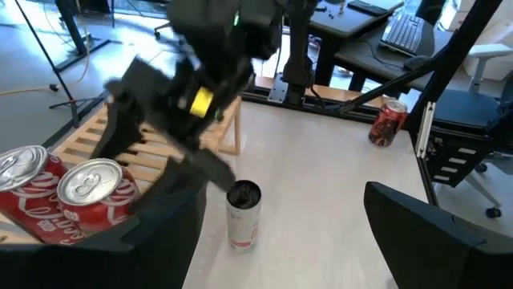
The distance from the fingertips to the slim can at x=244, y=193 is 29.8 centimetres.
